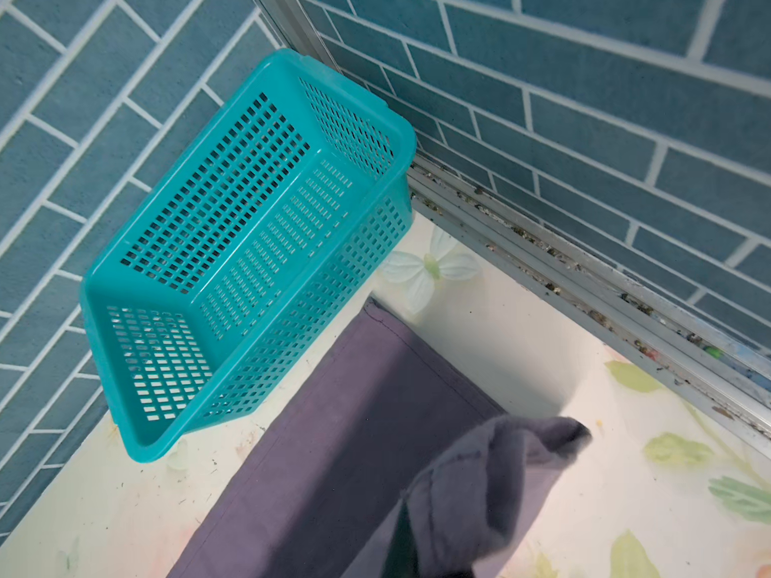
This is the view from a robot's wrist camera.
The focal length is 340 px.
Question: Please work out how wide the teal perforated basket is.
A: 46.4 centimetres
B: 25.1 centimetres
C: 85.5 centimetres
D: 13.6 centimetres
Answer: B

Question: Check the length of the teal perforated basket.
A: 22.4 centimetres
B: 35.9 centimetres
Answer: B

